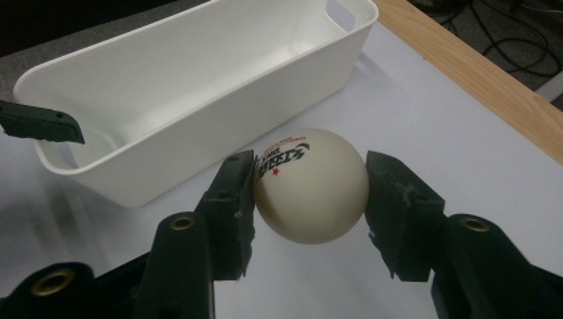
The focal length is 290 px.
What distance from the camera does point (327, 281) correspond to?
0.783 feet

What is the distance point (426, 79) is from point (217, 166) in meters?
0.267

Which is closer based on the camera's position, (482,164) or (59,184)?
(59,184)

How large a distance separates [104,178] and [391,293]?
0.766ft

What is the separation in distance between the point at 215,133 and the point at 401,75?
0.241 meters

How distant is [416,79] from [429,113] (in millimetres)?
50

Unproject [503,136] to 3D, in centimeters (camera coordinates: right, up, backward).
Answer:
(24.4, 2.5, -31.4)

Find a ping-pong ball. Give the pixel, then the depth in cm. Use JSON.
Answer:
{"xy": [310, 184], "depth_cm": 7.7}

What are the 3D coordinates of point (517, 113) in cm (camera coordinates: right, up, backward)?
(29.0, 5.6, -35.1)

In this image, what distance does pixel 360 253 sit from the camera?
250 mm

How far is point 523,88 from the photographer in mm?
373

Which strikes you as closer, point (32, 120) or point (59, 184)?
point (32, 120)

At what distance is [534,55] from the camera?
1.318m

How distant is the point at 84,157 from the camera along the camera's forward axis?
21.9 cm

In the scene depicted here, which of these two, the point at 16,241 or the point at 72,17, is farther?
the point at 72,17

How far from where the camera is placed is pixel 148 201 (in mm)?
253

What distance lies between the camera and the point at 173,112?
1.000 ft

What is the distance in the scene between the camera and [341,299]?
233mm
